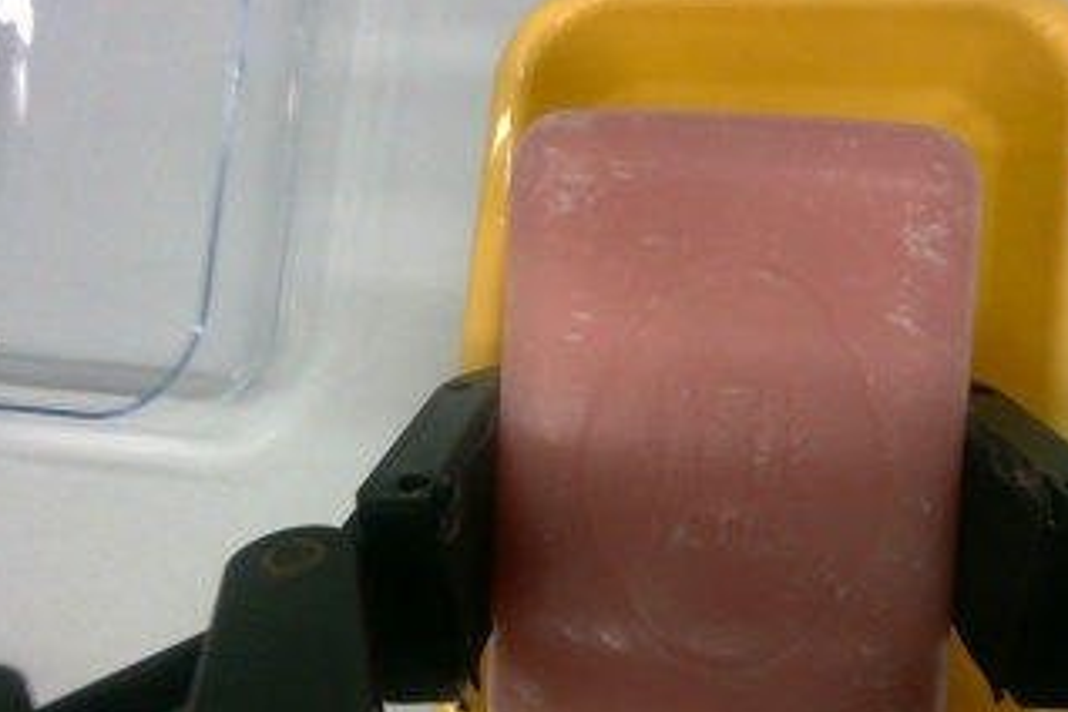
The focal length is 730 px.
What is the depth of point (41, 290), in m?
0.170
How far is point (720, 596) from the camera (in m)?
0.071
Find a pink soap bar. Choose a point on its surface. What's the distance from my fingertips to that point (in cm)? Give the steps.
Where the fingertips would meet: at (694, 431), depth ≈ 11.2 cm
Pink soap bar: at (740, 310), depth ≈ 6.9 cm
Forward = object depth − fingertip depth = 6.9 − 11.2 = -4.3 cm
Right of the fingertips ≈ 0.1 cm
Down from the fingertips ≈ -1.4 cm
Total distance = √(forward² + right² + down²) = √((-4.3)² + 0.1² + (-1.4)²) = 4.5 cm
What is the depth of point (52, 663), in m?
0.164
